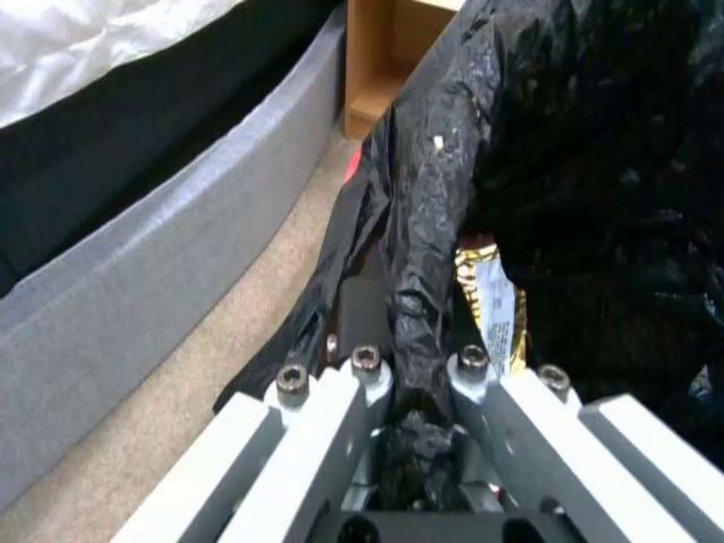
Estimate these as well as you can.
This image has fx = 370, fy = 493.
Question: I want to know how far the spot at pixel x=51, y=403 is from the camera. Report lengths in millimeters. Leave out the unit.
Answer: 432

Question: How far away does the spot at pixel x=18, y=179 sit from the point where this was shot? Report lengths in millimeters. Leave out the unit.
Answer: 357

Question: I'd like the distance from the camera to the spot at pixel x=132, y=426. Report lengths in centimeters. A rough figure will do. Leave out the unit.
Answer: 50

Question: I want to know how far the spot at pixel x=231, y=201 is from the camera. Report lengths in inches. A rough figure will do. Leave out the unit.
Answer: 23

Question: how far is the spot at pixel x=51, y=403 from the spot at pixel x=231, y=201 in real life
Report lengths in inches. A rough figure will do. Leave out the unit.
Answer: 12

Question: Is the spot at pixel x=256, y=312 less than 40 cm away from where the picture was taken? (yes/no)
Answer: no

